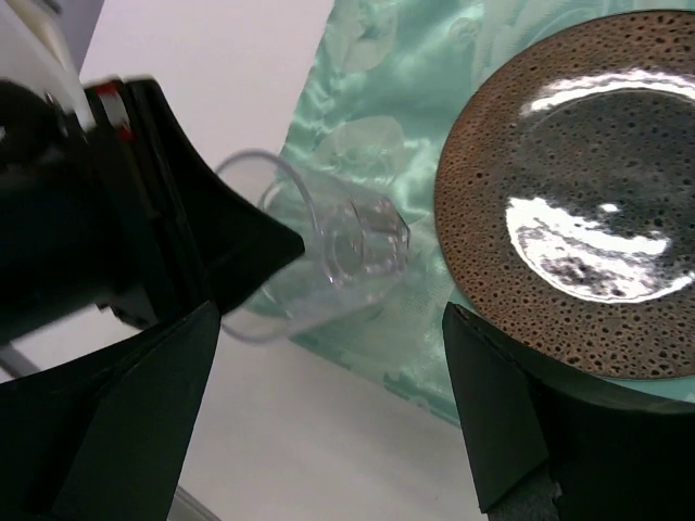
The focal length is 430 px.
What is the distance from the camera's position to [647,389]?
10.91 inches

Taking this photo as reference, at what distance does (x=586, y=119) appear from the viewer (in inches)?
11.79

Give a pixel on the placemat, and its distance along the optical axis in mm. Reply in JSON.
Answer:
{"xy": [369, 119], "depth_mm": 367}

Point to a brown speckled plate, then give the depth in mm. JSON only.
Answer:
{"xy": [576, 195], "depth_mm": 299}

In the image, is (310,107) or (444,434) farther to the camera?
(310,107)

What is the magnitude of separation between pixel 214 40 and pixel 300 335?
0.324 meters

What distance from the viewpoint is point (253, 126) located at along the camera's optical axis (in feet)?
1.372

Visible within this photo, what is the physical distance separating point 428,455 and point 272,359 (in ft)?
0.520

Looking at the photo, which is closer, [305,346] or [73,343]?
[305,346]

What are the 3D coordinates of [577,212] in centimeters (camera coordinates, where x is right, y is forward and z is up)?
(16.2, 29.8, 3.9)

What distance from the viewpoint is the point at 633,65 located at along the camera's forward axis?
0.288 metres

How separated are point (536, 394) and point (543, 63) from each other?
1.001ft

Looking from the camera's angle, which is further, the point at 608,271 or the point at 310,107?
the point at 310,107

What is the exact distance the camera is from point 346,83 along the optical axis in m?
0.380

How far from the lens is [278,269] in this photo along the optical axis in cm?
21.9

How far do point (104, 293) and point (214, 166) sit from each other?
299mm

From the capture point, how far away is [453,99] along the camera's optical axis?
0.342 meters

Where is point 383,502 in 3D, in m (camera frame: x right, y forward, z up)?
(0.029, 0.342, -0.191)

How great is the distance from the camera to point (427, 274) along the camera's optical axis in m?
0.338

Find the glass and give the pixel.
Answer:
(326, 261)
